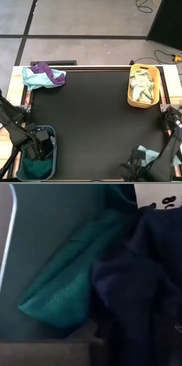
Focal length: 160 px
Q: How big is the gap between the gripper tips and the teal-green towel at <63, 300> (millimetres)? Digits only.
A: 46
